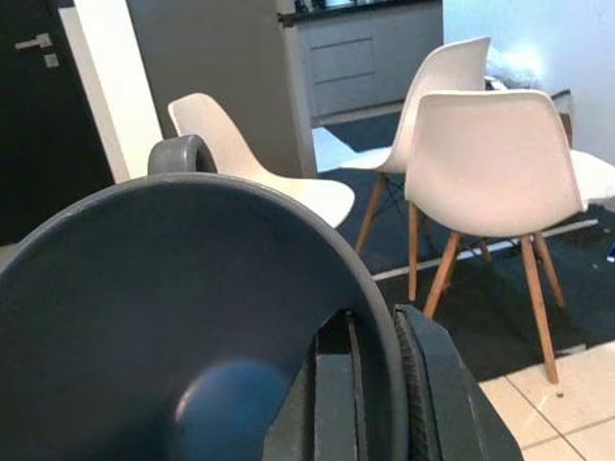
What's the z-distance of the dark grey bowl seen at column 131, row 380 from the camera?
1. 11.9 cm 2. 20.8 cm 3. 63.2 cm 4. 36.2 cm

1

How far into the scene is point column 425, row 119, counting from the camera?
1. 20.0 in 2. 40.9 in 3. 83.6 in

2

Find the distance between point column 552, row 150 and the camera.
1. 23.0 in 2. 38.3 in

2

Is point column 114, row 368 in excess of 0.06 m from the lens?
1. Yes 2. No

1

